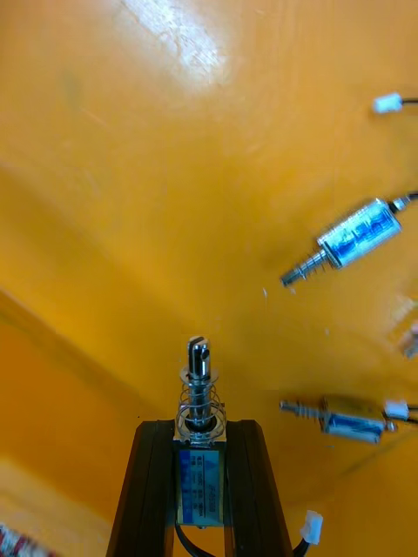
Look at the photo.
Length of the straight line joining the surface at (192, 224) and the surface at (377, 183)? 3.3 inches.
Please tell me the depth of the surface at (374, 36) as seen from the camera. 5.1 inches.
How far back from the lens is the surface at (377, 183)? 5.8 inches.
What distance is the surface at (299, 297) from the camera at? 6.6 inches.
